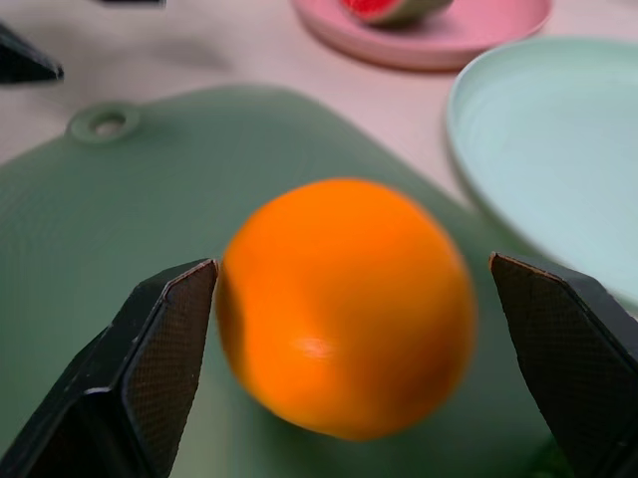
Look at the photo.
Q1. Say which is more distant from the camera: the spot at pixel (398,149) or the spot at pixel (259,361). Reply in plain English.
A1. Of the two, the spot at pixel (398,149) and the spot at pixel (259,361), the farther is the spot at pixel (398,149).

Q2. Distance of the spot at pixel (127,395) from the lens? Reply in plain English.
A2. The spot at pixel (127,395) appears at a camera distance of 5.7 centimetres.

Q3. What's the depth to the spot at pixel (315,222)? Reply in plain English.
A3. Looking through the camera, the spot at pixel (315,222) is about 10.0 centimetres away.

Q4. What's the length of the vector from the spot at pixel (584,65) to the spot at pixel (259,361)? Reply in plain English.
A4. Taking depth into account, the spot at pixel (584,65) and the spot at pixel (259,361) are 28.4 centimetres apart.

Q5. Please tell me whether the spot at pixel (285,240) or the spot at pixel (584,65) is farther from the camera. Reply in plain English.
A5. Of the pair the spot at pixel (285,240) and the spot at pixel (584,65), the one farther out is the spot at pixel (584,65).

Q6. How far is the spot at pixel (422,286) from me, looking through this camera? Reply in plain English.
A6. In camera coordinates, the spot at pixel (422,286) has a depth of 9.3 centimetres.

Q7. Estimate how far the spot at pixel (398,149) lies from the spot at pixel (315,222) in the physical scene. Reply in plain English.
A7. The straight-line distance between the spot at pixel (315,222) and the spot at pixel (398,149) is 13.0 centimetres.

